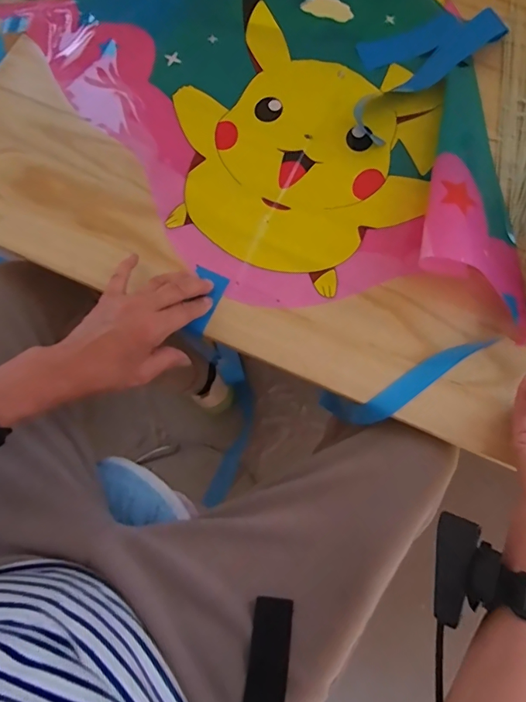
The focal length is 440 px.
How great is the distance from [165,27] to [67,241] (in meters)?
0.314

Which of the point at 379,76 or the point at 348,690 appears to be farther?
the point at 348,690

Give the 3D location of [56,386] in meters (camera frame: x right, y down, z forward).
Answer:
(-0.170, 0.026, 0.391)

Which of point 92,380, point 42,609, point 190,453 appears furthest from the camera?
point 190,453

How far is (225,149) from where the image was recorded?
511 millimetres

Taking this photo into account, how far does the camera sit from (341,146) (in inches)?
19.79

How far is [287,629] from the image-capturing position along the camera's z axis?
410 millimetres

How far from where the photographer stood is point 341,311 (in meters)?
0.476

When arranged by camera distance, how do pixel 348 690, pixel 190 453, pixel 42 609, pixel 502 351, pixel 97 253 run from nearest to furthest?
pixel 42 609 < pixel 502 351 < pixel 97 253 < pixel 348 690 < pixel 190 453

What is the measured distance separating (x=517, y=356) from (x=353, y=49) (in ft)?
1.417

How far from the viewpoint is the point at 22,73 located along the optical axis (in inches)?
21.03

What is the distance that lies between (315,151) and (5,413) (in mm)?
411

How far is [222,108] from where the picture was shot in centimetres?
52.2

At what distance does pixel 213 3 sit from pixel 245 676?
29.15 inches

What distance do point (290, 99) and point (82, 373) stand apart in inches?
15.71

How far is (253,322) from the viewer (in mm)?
468

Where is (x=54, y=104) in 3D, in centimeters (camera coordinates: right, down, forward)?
(-25.8, -30.8, 52.9)

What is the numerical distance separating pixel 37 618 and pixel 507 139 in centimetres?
64.3

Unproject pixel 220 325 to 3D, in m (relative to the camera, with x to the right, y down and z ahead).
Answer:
(-0.043, -0.030, 0.470)

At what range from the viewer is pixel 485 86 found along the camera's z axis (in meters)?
0.503

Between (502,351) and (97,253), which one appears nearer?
(502,351)

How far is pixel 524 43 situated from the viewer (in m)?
0.506

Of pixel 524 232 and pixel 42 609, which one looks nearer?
pixel 42 609
